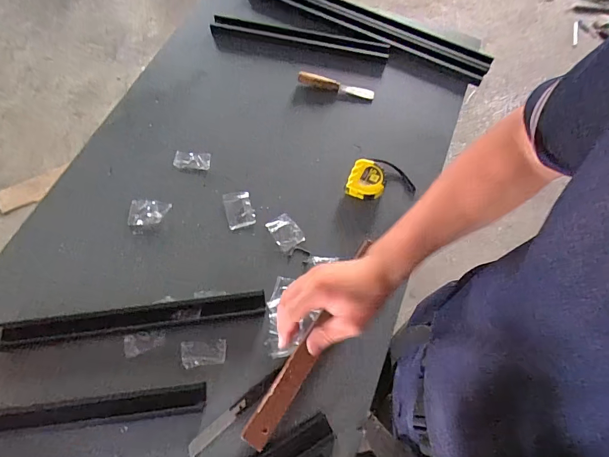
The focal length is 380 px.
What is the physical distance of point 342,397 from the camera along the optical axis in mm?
602

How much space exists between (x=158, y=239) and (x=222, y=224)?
11.2cm

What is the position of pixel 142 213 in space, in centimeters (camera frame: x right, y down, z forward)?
(-28.8, -2.7, 67.6)

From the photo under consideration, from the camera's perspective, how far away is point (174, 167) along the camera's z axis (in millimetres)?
729

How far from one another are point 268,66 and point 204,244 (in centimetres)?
49.8

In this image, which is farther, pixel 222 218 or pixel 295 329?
pixel 222 218

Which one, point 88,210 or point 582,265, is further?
point 88,210

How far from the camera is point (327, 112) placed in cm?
85.7

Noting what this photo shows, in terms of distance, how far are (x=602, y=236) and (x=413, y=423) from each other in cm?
28.7

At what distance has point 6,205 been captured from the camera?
1.519 meters

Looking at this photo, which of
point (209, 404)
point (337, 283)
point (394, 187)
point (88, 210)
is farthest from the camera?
point (394, 187)

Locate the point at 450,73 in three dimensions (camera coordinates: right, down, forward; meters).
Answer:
(0.348, -0.368, 0.906)

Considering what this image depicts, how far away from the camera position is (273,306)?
58.7 centimetres

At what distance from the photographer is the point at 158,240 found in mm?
665

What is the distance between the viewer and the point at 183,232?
2.210 ft

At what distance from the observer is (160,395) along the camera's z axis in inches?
21.49

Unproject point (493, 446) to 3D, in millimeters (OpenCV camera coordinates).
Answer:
(135, 156, 272)

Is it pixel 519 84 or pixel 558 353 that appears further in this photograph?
pixel 519 84

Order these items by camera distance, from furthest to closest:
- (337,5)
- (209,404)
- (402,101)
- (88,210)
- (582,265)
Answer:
(337,5), (402,101), (88,210), (209,404), (582,265)

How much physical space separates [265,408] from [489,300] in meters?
0.354

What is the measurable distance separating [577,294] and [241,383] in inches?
18.41

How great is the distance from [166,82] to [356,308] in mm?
635

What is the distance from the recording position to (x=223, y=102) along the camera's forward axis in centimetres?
81.3
